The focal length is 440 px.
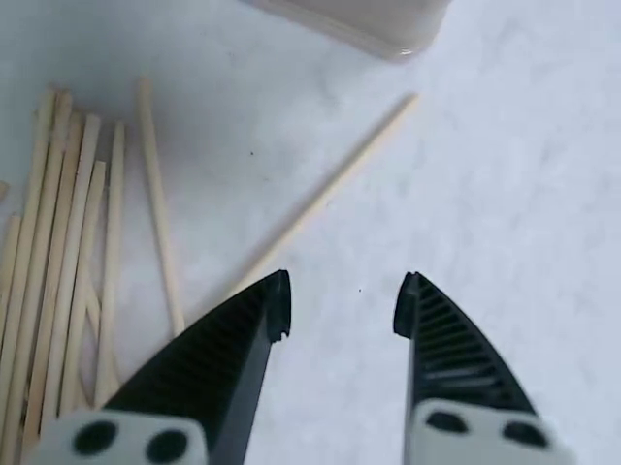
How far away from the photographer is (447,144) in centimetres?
19.6

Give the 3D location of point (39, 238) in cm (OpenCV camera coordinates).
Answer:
(-11.7, 0.6, 19.5)

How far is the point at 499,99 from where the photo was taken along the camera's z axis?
0.194 meters

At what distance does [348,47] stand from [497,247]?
0.110 m

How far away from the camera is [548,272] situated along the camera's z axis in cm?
19.9

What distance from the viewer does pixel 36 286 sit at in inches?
7.68

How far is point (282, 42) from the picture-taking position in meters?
0.193

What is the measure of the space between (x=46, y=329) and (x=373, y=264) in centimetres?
14.6

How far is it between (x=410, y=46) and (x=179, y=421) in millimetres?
173

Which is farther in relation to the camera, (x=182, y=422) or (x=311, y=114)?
(x=311, y=114)

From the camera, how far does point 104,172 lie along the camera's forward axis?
0.196 metres

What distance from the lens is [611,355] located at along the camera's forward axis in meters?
0.201

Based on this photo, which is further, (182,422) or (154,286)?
(154,286)

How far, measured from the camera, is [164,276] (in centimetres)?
19.8

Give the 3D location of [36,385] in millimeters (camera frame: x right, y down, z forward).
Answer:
(-116, 68, 190)

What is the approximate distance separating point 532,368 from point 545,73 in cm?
13.2

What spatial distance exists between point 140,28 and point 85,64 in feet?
0.094

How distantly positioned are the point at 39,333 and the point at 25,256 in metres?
0.035

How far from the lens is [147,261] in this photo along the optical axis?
0.198 meters

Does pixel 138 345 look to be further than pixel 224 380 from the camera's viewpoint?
Yes

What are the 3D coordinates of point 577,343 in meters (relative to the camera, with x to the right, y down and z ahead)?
(0.124, 0.053, 0.200)
